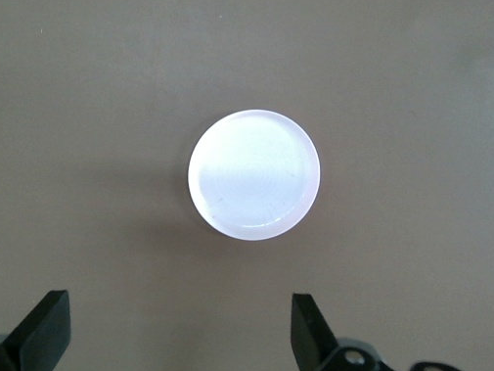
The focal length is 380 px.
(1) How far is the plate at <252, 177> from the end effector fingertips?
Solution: around 15.5 inches
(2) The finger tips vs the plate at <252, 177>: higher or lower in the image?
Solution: lower
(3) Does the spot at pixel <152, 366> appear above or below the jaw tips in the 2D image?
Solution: below
